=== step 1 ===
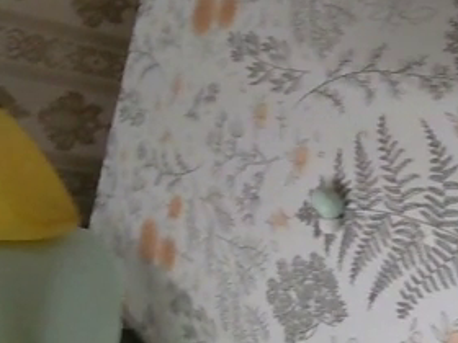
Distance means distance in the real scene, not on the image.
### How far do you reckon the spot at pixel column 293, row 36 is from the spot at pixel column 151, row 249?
Straight-line distance, the spot at pixel column 293, row 36 to the spot at pixel column 151, row 249: 0.241 metres.

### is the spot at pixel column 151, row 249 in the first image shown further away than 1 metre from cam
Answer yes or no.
No.

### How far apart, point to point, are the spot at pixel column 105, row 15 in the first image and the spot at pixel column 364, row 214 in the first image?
The spot at pixel column 105, row 15 in the first image and the spot at pixel column 364, row 214 in the first image are 0.474 metres apart.

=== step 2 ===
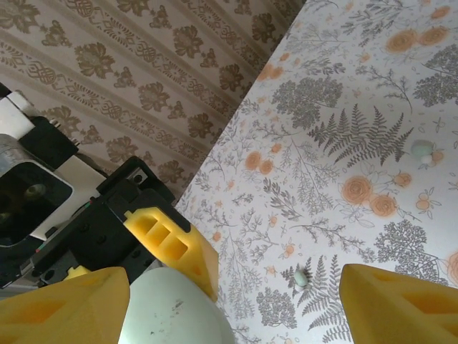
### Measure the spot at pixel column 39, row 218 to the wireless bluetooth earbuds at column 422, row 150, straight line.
The straight-line distance between the spot at pixel column 39, row 218 and the wireless bluetooth earbuds at column 422, row 150 is 0.390 metres.

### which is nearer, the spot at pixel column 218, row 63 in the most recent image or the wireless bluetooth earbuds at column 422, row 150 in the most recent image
Between the spot at pixel column 218, row 63 in the most recent image and the wireless bluetooth earbuds at column 422, row 150 in the most recent image, the one more in the foreground is the wireless bluetooth earbuds at column 422, row 150 in the most recent image.

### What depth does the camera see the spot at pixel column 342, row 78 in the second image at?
Along the camera's viewing axis, the spot at pixel column 342, row 78 in the second image is 0.470 metres out.

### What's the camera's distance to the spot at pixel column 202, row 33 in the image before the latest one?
Measured from the camera, the spot at pixel column 202, row 33 in the image before the latest one is 0.531 metres away.

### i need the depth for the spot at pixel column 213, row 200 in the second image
The spot at pixel column 213, row 200 in the second image is at a depth of 0.589 metres.

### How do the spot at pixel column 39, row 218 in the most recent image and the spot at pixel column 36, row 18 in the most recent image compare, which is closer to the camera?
In the comparison between the spot at pixel column 39, row 218 in the most recent image and the spot at pixel column 36, row 18 in the most recent image, the closer to the camera is the spot at pixel column 39, row 218 in the most recent image.

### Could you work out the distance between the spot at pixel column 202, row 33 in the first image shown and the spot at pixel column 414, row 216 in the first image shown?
The Euclidean distance from the spot at pixel column 202, row 33 in the first image shown to the spot at pixel column 414, row 216 in the first image shown measures 0.283 metres.

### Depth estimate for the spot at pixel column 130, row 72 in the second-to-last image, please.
The spot at pixel column 130, row 72 in the second-to-last image is at a depth of 0.656 metres.

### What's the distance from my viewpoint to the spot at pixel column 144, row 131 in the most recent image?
From the lens, the spot at pixel column 144, row 131 in the most recent image is about 0.649 metres away.

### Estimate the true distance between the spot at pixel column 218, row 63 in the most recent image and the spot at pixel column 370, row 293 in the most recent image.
From the spot at pixel column 218, row 63 in the most recent image to the spot at pixel column 370, row 293 in the most recent image it is 0.661 metres.

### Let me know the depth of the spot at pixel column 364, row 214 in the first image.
From the lens, the spot at pixel column 364, row 214 in the first image is about 0.343 metres away.

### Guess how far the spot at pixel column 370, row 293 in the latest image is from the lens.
The camera sees the spot at pixel column 370, row 293 in the latest image at a depth of 0.075 metres.

